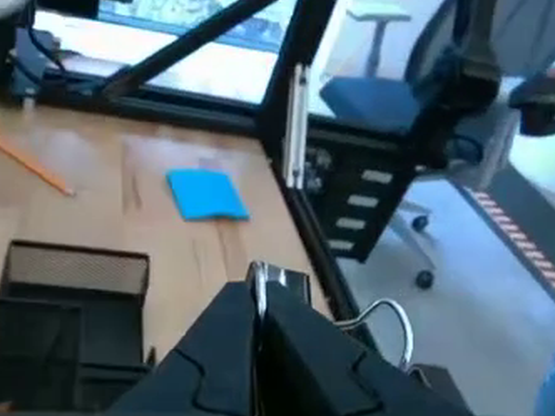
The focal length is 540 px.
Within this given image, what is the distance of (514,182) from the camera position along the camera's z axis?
3.175 m

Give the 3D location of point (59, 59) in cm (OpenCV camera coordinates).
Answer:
(-28.7, -19.7, 67.8)

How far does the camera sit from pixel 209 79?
773 mm

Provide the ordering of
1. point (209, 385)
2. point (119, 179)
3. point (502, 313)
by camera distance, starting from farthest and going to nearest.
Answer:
point (502, 313), point (119, 179), point (209, 385)

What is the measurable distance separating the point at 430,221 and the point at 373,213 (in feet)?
5.570

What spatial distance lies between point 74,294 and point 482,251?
7.427ft

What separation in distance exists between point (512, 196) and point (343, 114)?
1.482 meters

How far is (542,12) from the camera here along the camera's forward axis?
1.859 meters

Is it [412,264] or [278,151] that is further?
[412,264]

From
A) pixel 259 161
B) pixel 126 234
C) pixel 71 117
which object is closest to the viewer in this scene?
pixel 126 234

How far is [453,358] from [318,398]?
1861 mm

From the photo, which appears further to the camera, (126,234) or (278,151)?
(278,151)

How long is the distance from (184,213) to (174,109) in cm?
19.9

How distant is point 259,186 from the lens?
64.2 centimetres

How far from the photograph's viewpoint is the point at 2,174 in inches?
19.57

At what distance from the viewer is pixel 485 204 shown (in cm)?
283.2

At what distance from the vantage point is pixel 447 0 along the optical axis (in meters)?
1.966

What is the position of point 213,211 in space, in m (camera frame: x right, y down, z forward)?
(-0.068, 0.003, 0.556)

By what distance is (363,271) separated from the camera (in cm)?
200.8

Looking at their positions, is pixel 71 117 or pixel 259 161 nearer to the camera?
pixel 71 117

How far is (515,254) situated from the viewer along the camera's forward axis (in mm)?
2514

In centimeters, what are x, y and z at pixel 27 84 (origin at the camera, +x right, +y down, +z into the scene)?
(-29.8, -14.8, 60.9)

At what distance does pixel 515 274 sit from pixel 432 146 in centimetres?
175.3
